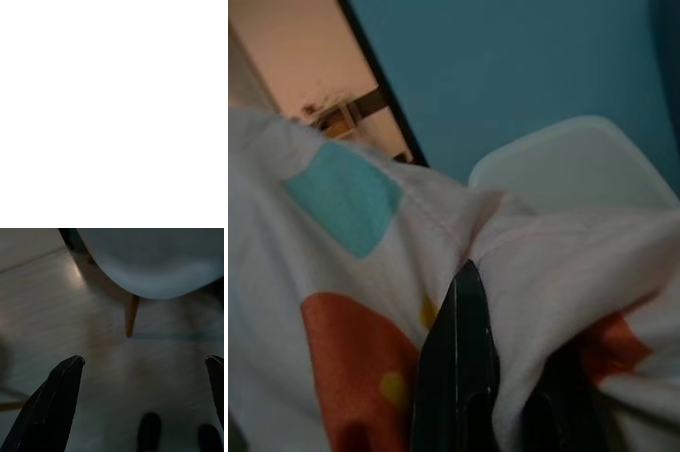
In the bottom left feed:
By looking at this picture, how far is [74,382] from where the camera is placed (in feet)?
0.31

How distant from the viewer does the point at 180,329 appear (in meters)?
0.78

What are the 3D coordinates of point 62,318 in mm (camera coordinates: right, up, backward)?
(-196, 88, -849)

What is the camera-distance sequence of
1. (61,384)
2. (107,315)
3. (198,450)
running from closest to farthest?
(61,384), (198,450), (107,315)

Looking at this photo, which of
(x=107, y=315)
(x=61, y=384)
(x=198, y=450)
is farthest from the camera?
(x=107, y=315)

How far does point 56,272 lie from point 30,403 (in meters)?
0.94

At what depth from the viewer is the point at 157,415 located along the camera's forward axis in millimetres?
654

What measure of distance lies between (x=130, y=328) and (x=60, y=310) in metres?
0.31

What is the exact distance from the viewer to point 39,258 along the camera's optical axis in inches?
38.79

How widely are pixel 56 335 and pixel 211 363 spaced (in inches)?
30.69

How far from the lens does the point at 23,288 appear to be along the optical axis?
3.078 ft

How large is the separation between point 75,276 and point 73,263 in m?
0.07

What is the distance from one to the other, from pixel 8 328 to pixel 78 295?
0.32 meters

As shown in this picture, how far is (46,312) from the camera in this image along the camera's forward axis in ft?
2.86

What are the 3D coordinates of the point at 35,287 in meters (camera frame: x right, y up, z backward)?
(-0.334, 0.232, -0.928)

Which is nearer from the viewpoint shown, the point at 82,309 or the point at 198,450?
the point at 198,450

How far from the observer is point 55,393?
0.08 m

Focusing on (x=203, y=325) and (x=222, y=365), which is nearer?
(x=222, y=365)

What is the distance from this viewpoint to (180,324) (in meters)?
0.78

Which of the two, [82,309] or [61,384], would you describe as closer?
[61,384]

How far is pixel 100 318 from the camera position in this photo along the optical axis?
82.0cm

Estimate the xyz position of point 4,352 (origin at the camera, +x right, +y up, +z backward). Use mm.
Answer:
(-428, -50, -859)

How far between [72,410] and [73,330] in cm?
74.8
